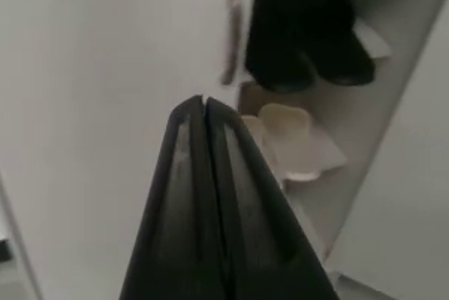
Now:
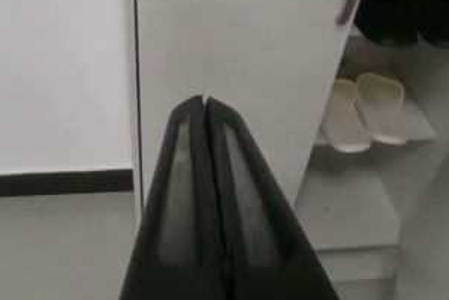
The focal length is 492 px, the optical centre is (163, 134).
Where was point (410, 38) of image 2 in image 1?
[306, 79]
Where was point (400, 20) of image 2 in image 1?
[292, 57]
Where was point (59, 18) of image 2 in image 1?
out of view
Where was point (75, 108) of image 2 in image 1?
out of view
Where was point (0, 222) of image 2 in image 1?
out of view
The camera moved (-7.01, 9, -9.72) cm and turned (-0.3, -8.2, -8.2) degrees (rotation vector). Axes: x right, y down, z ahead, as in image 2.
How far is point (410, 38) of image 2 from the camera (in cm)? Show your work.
In image 1: (306, 79)
Lens distortion: small
Corrected for the turn = (306, 79) rotated by (0.3, 8.2, 8.2) degrees = (393, 101)
Shift in y = 101 - 38 = 63 px
Pixels from centre = 101 - 134 = -33 px
Depth = (focal length · move down - pixels from centre · move ahead) / shift = (492 · 9 - (-33) · (-9.72)) / 63 = (4428 - 320.76) / 63 = 4107.24 / 63 = 65.2 cm
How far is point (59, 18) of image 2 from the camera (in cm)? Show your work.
In image 1: out of view, so can't triangulate
Depth by eye ≈ 87.2 cm
